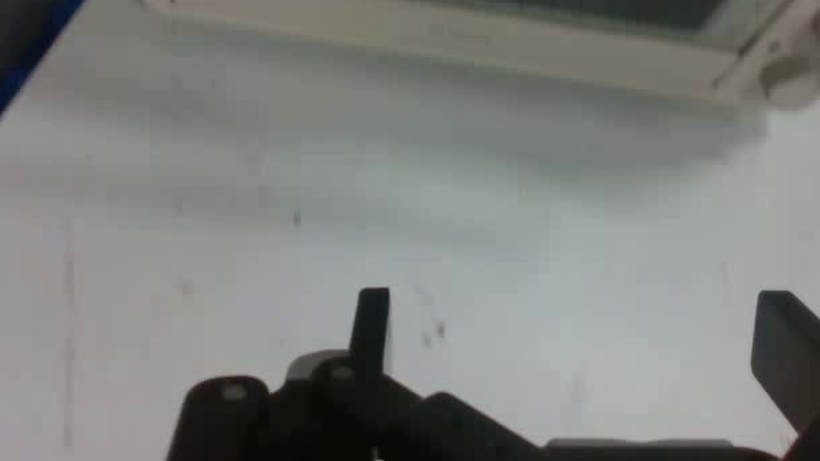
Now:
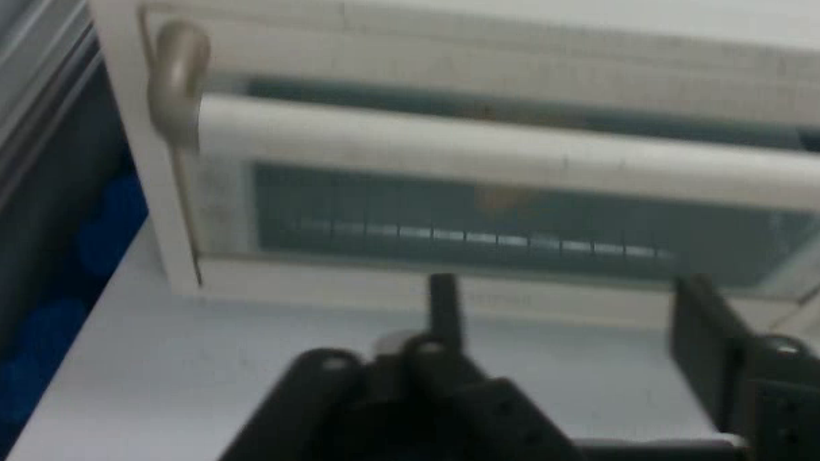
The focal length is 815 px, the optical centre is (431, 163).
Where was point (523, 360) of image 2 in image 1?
[478, 100]
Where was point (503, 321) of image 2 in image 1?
[462, 66]
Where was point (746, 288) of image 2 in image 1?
[691, 39]
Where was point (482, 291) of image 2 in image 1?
[443, 26]
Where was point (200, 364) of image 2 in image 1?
[171, 76]
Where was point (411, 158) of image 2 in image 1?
out of view
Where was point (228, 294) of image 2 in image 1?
[199, 14]
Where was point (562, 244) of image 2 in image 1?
out of view
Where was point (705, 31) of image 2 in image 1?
out of view
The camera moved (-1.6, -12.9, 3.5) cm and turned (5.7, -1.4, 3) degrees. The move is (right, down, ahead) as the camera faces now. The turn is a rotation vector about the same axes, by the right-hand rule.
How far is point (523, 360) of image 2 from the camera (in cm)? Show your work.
Match in image 1: (478, 100)
Lens distortion: small
Corrected for the turn = (478, 100) rotated by (-5.7, 1.4, -3) degrees = (497, 178)
Shift in y = 178 - 360 = -182 px
Pixels from centre = 178 - 163 = 15 px
Depth = (focal length · move down - pixels from centre · move ahead) / shift = (815 · (-12.9) - 15 · 3.5) / (-182) = (-10513.5 - 52.5) / (-182) = -10566 / (-182) = 58.1 cm
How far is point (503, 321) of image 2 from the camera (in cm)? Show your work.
Match in image 1: (462, 66)
Lens distortion: small
Corrected for the turn = (462, 66) rotated by (-5.7, 1.4, -3) degrees = (479, 145)
Shift in y = 145 - 321 = -176 px
Pixels from centre = 145 - 163 = -18 px
Depth = (focal length · move down - pixels from centre · move ahead) / shift = (815 · (-12.9) - (-18) · 3.5) / (-176) = (-10513.5 - (-63)) / (-176) = -10450.5 / (-176) = 59.4 cm
